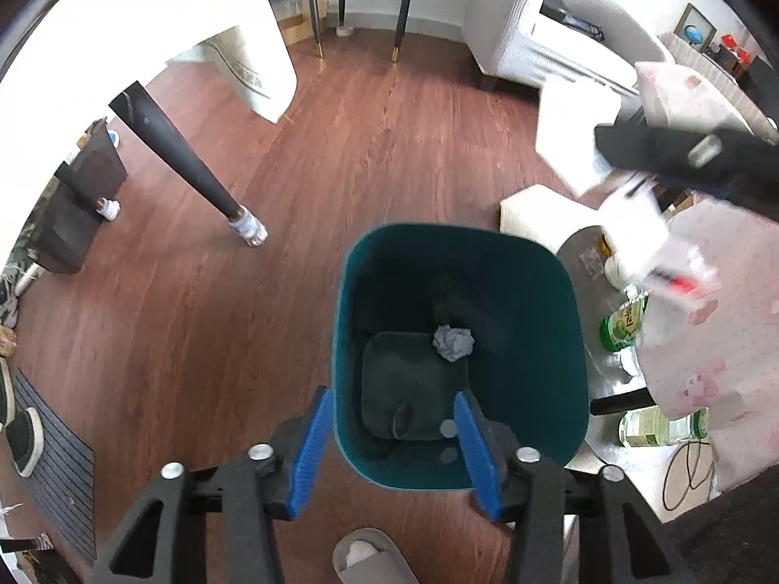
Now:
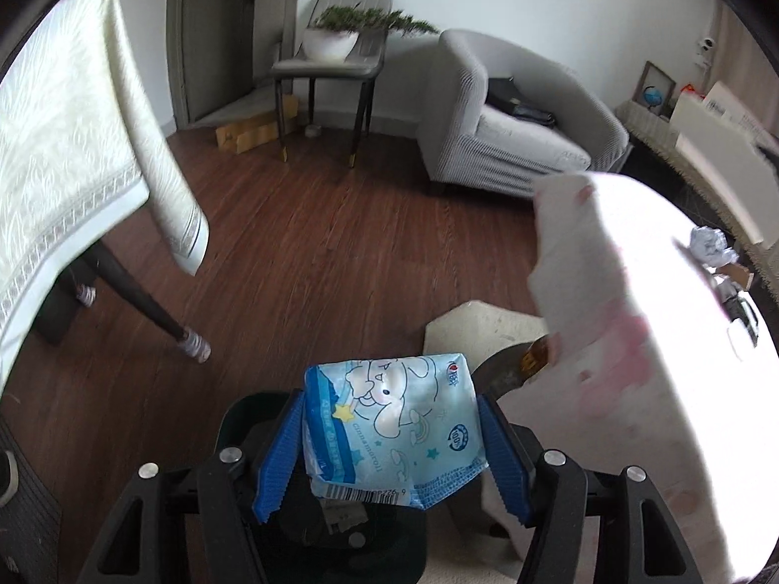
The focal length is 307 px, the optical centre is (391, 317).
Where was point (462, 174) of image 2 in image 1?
[516, 70]
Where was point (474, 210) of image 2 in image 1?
[525, 106]
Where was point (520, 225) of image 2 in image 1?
hidden
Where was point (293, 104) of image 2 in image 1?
[322, 6]
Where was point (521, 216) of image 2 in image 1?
hidden
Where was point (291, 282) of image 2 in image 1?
[351, 158]
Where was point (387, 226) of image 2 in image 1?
[443, 111]
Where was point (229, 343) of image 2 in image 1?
[288, 221]
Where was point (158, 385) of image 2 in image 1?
[204, 278]
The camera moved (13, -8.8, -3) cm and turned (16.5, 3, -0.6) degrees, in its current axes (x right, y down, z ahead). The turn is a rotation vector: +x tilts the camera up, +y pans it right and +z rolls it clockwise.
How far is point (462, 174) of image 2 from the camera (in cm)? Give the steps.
In image 1: (516, 70)
Lens distortion: too large to triangulate
Estimated depth ≈ 93.1 cm
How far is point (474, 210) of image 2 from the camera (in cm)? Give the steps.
In image 1: (525, 106)
Lens distortion: too large to triangulate
Estimated depth ≈ 107.5 cm
